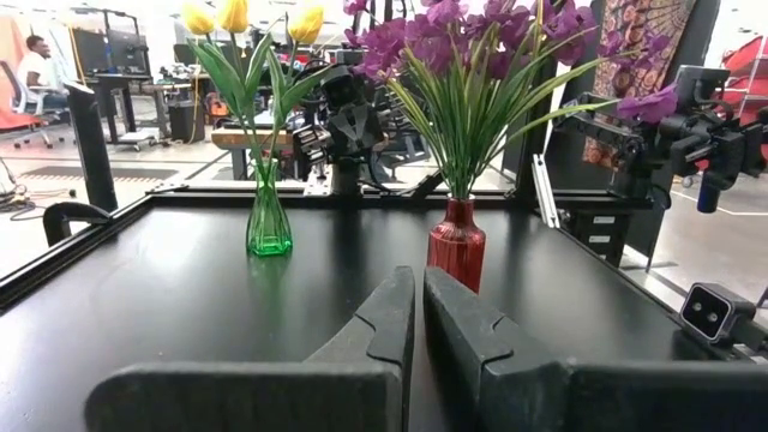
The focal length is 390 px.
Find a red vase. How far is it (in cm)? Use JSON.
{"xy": [457, 238], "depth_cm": 39.7}
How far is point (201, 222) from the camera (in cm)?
64.6
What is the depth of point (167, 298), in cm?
43.4
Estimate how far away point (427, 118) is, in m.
0.390
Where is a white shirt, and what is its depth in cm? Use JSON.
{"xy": [36, 65], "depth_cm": 418.2}
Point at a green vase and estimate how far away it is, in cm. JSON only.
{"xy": [268, 234], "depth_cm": 55.1}
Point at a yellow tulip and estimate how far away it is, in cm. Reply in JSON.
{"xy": [305, 25], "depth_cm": 42.7}
